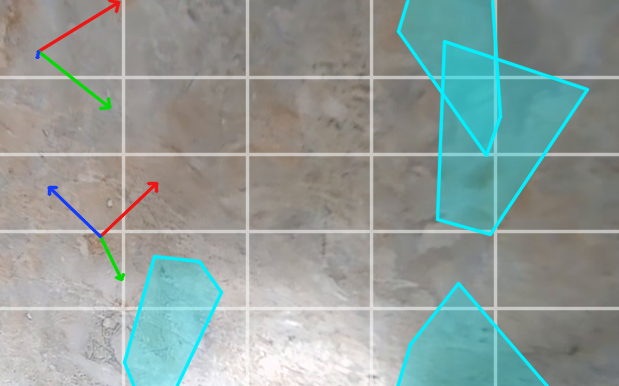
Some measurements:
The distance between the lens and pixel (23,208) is 12.9 cm.
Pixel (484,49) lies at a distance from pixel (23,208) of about 12.0 cm.
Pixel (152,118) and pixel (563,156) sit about 8.2 cm from each other.
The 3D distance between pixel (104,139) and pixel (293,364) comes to 7.3 cm.
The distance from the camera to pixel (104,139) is 11.9 cm.
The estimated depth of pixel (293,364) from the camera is 11.9 cm.
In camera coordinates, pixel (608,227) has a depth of 10.2 cm.
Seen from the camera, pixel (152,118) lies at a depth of 11.6 cm.
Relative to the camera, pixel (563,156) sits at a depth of 10.1 cm.
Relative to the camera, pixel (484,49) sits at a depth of 10.1 cm.
